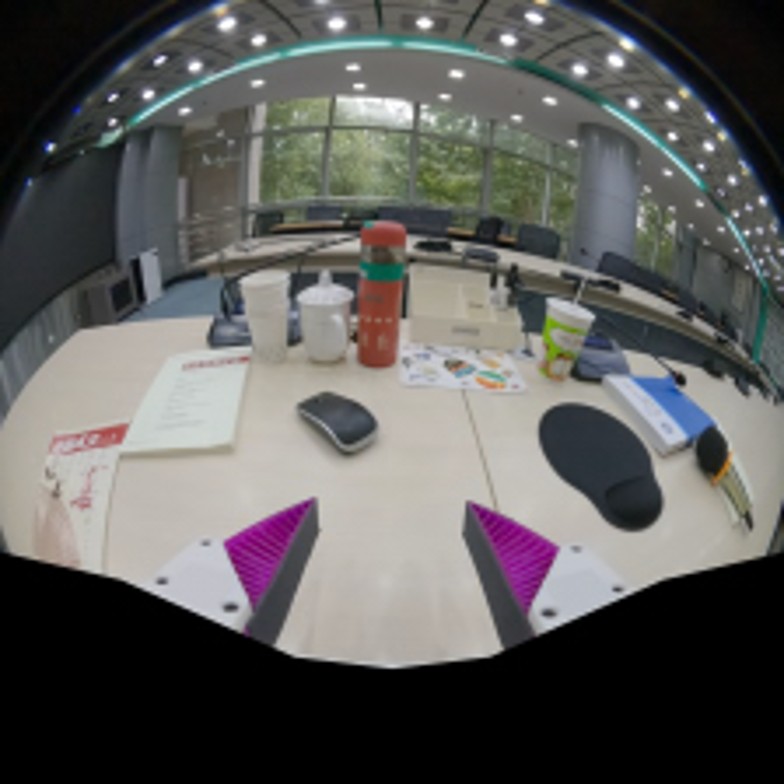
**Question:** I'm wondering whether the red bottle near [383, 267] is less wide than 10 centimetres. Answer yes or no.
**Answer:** yes

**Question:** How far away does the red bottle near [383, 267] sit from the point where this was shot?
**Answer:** 400 millimetres

